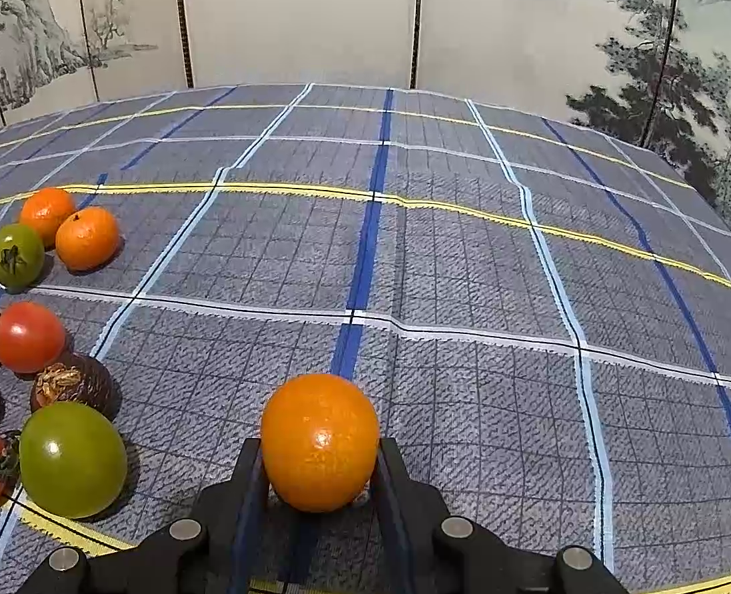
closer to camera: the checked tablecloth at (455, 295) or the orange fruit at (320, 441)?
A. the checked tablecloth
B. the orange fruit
B. the orange fruit
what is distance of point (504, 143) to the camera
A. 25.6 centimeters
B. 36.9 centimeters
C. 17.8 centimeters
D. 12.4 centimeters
B. 36.9 centimeters
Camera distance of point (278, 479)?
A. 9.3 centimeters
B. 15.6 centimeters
A. 9.3 centimeters
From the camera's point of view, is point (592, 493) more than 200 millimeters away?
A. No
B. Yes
A. No
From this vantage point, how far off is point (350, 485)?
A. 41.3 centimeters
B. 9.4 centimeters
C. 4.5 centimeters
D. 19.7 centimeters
B. 9.4 centimeters
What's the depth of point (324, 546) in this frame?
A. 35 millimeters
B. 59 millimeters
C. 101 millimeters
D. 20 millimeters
C. 101 millimeters
